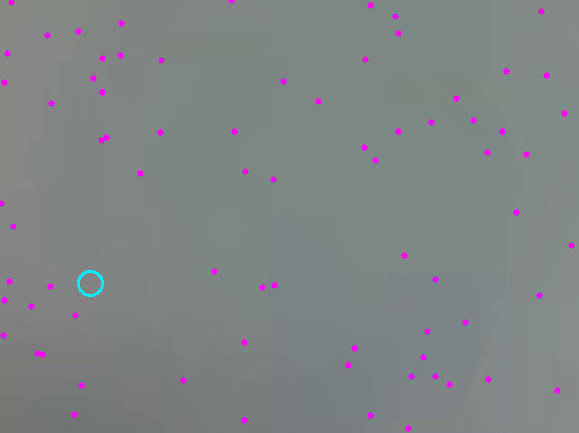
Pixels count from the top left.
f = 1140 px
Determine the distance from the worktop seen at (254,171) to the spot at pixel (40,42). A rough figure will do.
10 centimetres

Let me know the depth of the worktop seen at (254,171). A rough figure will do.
41 centimetres

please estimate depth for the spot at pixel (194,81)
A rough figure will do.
43 centimetres

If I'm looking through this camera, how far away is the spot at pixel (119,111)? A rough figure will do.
43 centimetres

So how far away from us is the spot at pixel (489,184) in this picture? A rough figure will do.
40 centimetres

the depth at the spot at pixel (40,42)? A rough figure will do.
44 centimetres

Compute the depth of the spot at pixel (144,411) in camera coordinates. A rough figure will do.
37 centimetres

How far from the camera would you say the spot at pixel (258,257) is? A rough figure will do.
40 centimetres

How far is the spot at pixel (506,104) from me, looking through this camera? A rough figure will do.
42 centimetres

